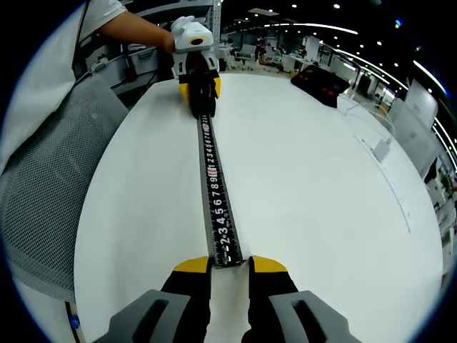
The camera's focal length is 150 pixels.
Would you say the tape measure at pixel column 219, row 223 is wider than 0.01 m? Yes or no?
yes
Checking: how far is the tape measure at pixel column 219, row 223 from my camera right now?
about 14 cm
